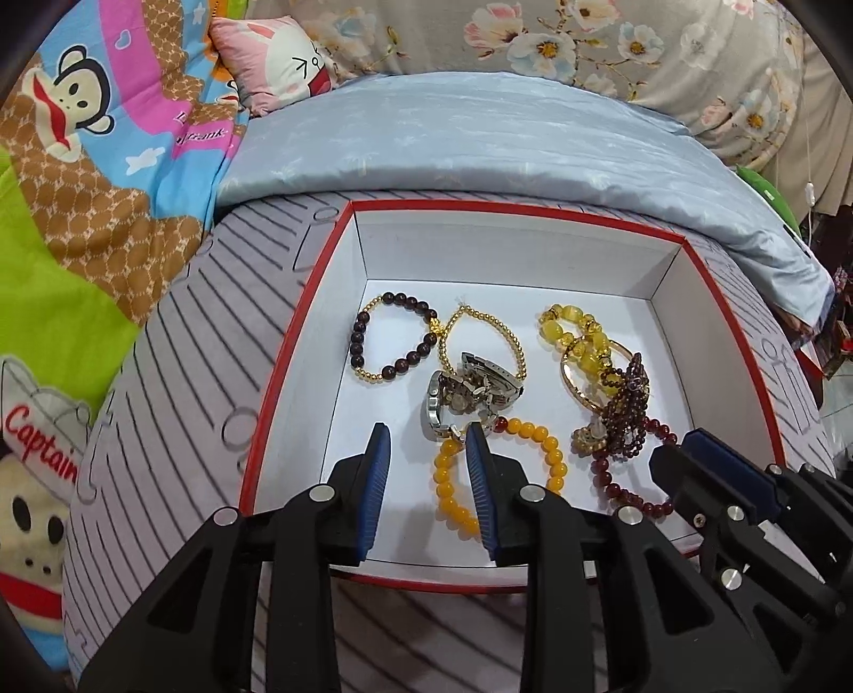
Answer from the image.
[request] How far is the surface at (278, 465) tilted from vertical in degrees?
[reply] 3
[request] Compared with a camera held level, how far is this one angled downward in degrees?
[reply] 52
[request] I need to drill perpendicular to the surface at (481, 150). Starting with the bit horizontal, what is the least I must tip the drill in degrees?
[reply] 89
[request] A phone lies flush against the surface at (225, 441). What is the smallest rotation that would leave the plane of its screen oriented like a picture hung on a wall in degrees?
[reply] 90
